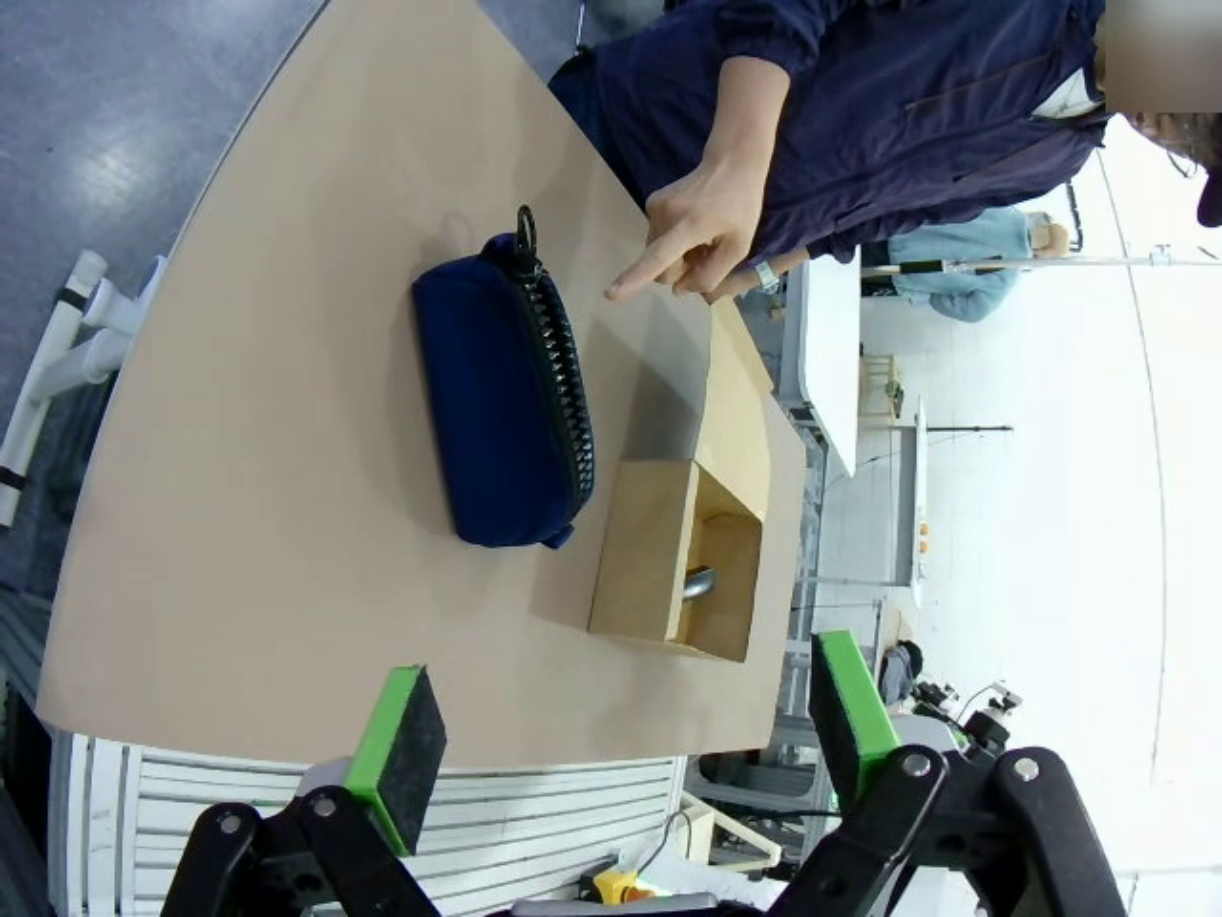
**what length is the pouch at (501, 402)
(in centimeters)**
Around 20.4 centimeters.

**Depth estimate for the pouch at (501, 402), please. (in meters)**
Around 0.462 meters.

